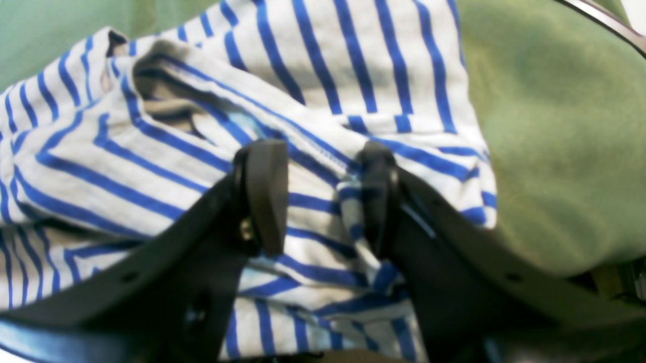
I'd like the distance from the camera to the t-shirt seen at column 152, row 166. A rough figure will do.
Approximately 12cm.
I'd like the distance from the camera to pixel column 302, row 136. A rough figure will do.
Approximately 11cm.
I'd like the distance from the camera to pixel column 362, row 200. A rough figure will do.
Approximately 10cm.
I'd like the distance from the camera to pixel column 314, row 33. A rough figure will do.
Approximately 12cm.
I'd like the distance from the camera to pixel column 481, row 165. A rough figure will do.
Approximately 11cm.
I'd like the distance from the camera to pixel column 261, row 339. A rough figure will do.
Approximately 12cm.
